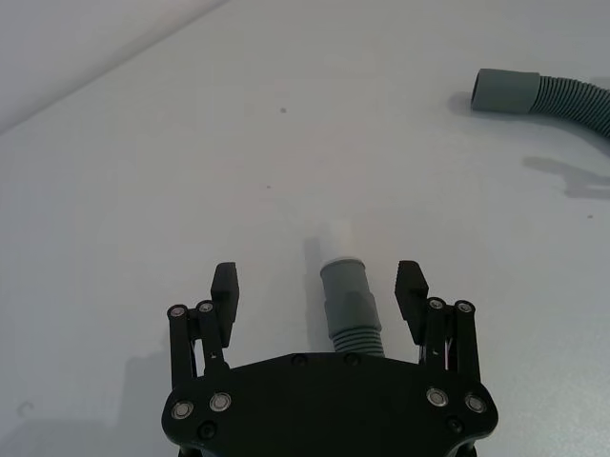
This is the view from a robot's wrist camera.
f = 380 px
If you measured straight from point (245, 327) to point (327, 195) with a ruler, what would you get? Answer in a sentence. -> As the crow flies, point (245, 327) to point (327, 195) is 11.2 centimeters.
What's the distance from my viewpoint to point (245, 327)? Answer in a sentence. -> The range from the camera to point (245, 327) is 22.1 centimeters.
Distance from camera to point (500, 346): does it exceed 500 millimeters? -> no
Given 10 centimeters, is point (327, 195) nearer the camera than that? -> no
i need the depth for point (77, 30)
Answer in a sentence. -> The camera sees point (77, 30) at a depth of 33.1 centimeters.
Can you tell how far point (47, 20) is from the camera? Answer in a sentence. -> The z-distance from the camera to point (47, 20) is 30.7 centimeters.
